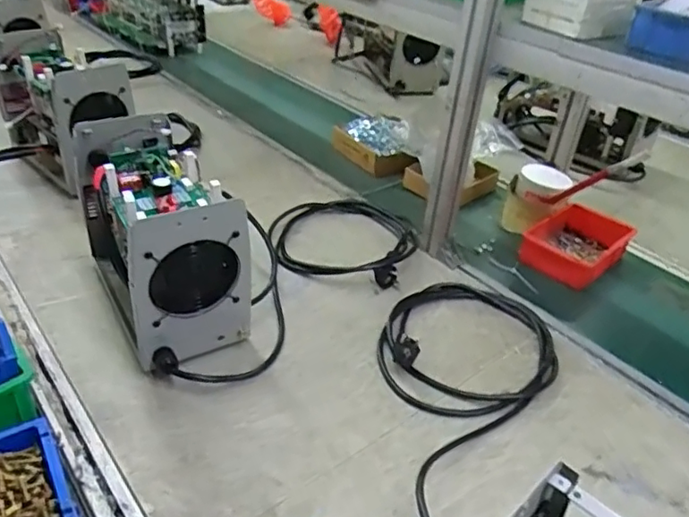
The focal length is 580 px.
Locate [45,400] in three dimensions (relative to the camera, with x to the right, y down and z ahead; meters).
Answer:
(-0.365, 0.173, 0.711)

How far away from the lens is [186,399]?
749 mm

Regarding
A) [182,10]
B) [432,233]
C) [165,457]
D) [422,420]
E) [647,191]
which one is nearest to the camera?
[165,457]

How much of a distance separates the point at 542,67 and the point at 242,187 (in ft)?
2.026

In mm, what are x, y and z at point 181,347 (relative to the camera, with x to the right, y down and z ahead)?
(-215, 117, 767)

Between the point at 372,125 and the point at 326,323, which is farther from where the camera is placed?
the point at 372,125

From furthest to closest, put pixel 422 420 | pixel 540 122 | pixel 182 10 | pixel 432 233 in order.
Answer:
1. pixel 182 10
2. pixel 540 122
3. pixel 432 233
4. pixel 422 420

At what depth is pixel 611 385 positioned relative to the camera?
31.69 inches

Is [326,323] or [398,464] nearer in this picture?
[398,464]

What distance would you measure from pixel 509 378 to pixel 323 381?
25.8cm

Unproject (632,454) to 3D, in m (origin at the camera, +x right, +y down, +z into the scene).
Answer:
(0.349, 0.238, 0.710)

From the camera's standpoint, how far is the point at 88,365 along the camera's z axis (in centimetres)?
80.7

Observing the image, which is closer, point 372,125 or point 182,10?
point 372,125

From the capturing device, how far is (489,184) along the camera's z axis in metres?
1.228

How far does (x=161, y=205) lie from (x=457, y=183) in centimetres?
48.7

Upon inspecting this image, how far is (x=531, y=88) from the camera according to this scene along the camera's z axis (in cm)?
151.5

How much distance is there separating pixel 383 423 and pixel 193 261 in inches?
12.09

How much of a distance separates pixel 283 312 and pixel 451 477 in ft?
1.144

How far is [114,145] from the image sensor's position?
0.846 m

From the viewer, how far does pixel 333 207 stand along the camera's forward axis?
1.147 meters

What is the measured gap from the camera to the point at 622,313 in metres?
0.954

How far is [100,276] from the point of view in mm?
950

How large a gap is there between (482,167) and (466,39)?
492 mm
